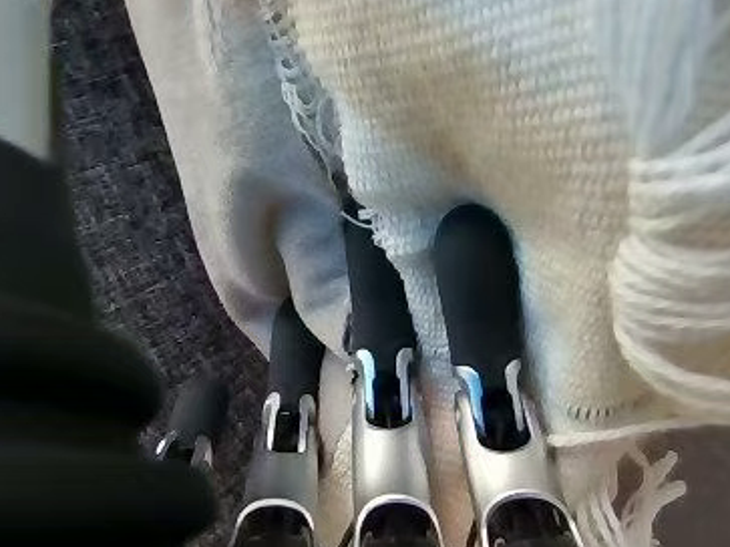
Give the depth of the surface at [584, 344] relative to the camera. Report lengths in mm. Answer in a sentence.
The surface at [584, 344] appears at a camera distance of 117 millimetres.
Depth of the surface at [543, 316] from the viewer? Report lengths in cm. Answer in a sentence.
The surface at [543, 316] lies at roughly 11.8 centimetres from the camera.
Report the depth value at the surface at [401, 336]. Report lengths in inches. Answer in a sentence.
The distance from the camera to the surface at [401, 336] is 4.8 inches.
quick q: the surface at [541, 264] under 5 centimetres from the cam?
No.
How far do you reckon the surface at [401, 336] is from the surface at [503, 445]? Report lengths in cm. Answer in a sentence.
The distance of the surface at [401, 336] from the surface at [503, 445] is about 2.7 centimetres.
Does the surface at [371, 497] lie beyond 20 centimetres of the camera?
No.
